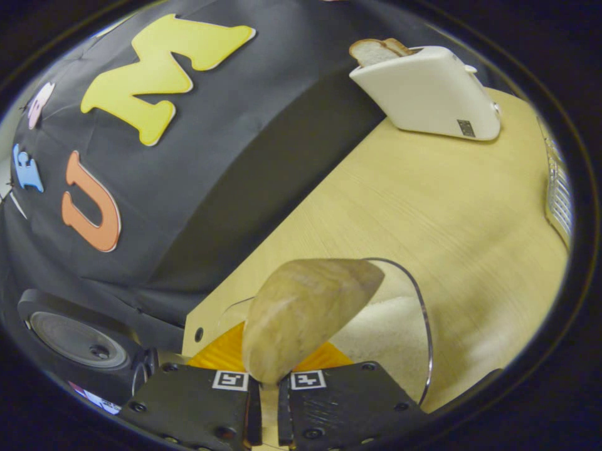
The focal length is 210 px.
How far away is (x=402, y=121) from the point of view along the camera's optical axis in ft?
1.031

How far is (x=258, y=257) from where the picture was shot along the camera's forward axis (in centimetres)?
50.1

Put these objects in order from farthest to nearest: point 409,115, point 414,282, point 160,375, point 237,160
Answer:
1. point 237,160
2. point 409,115
3. point 414,282
4. point 160,375

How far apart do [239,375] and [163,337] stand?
0.959 metres

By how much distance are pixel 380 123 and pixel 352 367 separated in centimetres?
56.0

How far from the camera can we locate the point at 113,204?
36.2cm

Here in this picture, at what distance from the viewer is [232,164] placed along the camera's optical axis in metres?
0.387

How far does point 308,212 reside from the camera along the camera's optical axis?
1.517 feet

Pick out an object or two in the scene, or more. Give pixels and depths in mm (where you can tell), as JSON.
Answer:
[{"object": "wooden spoon", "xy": [306, 312], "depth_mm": 64}, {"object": "glass rice bowl", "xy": [419, 325]}]

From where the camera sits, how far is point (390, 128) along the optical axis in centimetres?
41.1

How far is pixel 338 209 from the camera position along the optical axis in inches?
15.56

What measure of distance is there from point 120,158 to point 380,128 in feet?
2.024

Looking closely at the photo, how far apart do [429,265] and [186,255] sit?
57.5 cm

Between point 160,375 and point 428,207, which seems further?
point 428,207

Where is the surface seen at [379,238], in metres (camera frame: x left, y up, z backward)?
(-0.118, -0.020, -0.291)

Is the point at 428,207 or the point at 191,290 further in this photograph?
the point at 191,290

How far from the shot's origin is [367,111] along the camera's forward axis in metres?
0.389

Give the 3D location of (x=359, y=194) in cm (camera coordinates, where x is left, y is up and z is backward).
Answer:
(-11.2, 6.8, -37.8)
